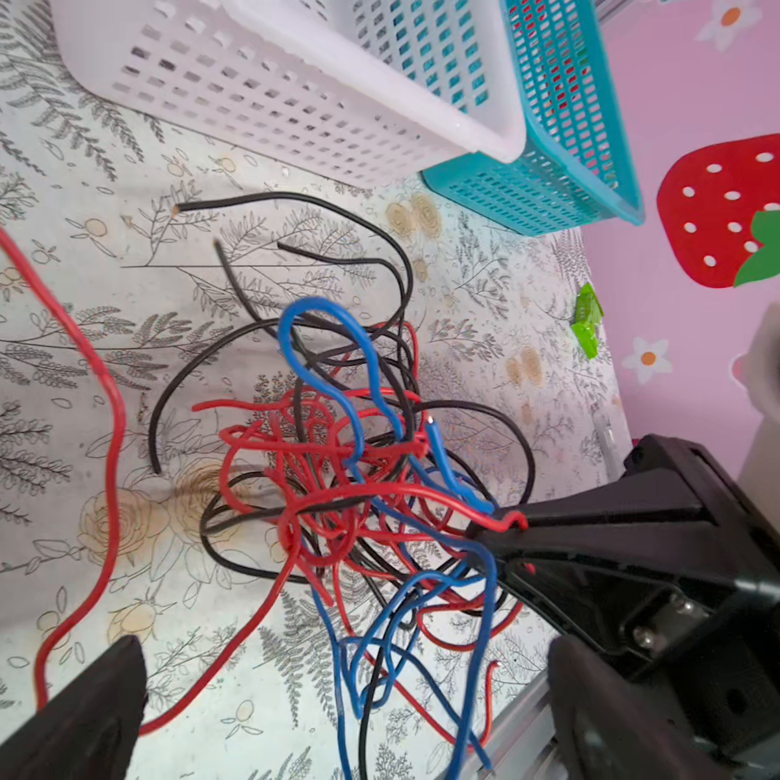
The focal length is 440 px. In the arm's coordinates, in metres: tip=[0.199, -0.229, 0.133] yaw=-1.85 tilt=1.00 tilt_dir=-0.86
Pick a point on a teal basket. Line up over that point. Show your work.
Teal basket: at (591, 188)
Where the gripper would land: (164, 607)
Gap right in the picture: about 0.245 m
Gap up in the picture: about 0.268 m
Picture right, in the arm's axes = (cos(yaw), sin(yaw)) = (cos(-1.85), sin(-1.85)) = (-0.276, -0.961)
Picture up, in the arm's axes = (-sin(yaw), cos(yaw)) = (0.961, -0.276)
Move = gap right * picture right + gap up * picture up = 0.245 * (-0.276, -0.961) + 0.268 * (0.961, -0.276) = (0.190, -0.309) m
Goal = tip + move = (0.199, -0.229) + (0.190, -0.309) = (0.389, -0.538) m
Length of the move = sqrt(0.190^2 + (-0.309)^2) = 0.363 m
Already lined up (within 0.02 m)? 0.363 >= 0.02, so no
